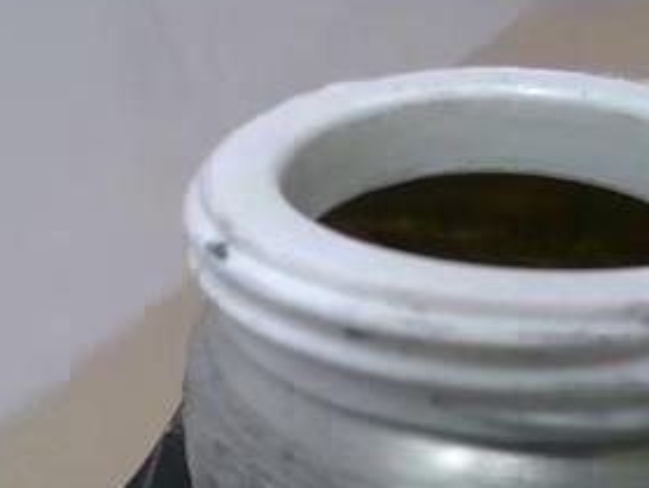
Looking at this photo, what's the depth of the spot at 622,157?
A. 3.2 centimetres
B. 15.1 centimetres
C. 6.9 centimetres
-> C
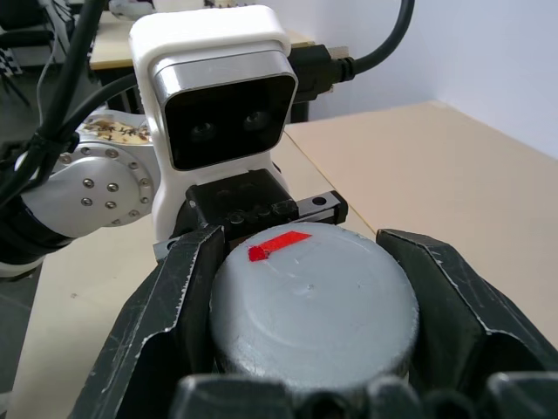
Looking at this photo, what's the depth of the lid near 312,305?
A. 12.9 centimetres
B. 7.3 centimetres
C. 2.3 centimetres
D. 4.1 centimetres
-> B
